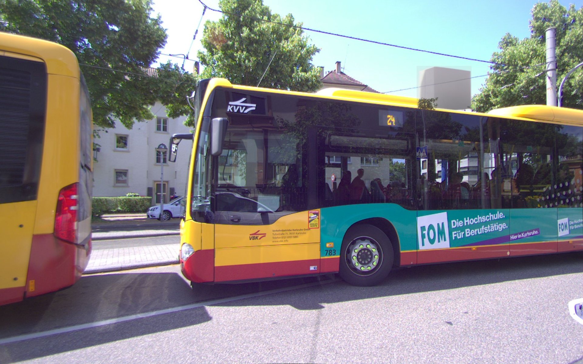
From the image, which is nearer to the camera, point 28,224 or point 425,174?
point 28,224

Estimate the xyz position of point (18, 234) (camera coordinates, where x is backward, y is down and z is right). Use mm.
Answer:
(-2987, 477, -2745)

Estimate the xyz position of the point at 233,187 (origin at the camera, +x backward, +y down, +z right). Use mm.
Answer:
(-3850, 34, -774)

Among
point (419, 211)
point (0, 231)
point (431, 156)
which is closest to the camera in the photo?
point (0, 231)

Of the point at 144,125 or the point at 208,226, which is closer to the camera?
the point at 208,226

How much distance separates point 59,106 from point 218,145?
1700 millimetres

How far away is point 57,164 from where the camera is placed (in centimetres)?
321

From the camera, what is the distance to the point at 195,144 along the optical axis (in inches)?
153

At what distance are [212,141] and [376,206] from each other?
2.58m

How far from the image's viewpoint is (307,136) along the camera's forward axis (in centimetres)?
425

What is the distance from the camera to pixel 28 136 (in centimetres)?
309

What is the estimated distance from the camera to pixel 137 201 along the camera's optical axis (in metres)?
22.6

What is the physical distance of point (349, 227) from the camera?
14.7ft

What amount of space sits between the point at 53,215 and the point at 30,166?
1.80 ft

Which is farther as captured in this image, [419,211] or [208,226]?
[419,211]

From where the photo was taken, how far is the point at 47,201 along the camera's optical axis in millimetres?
3121

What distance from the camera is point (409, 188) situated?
4907 mm

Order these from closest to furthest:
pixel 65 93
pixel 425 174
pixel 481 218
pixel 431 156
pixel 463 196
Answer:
pixel 65 93 → pixel 481 218 → pixel 463 196 → pixel 431 156 → pixel 425 174

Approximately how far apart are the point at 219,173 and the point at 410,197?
3.03 meters

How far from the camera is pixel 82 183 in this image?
3.95 meters

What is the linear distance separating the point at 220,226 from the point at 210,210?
24 cm

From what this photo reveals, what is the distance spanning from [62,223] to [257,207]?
217cm

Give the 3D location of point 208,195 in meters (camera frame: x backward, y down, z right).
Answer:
(-3.76, 0.14, -1.07)
